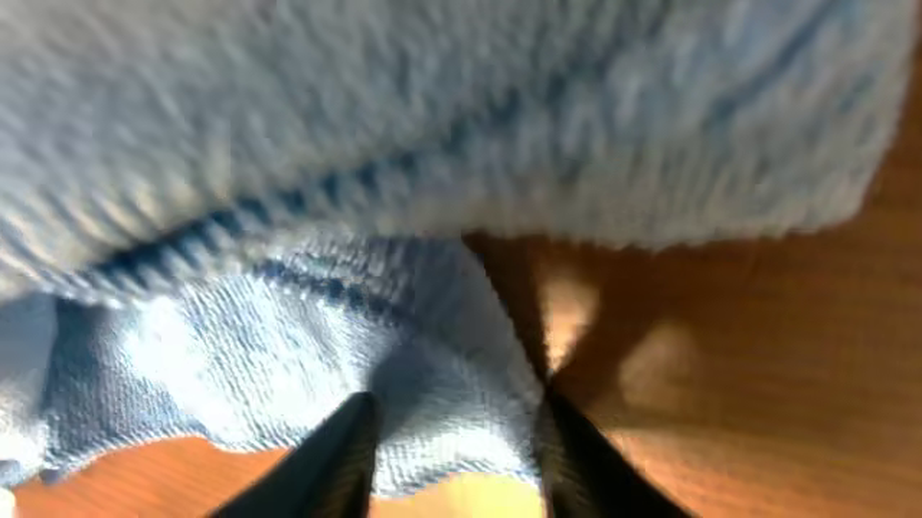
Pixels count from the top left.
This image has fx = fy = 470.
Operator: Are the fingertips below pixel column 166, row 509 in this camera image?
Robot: No.
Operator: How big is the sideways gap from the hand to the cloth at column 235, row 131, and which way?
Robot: Left 3.8 centimeters.
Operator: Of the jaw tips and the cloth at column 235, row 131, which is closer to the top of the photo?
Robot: The cloth at column 235, row 131.
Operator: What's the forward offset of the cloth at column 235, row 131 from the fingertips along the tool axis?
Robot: 0.9 centimeters.
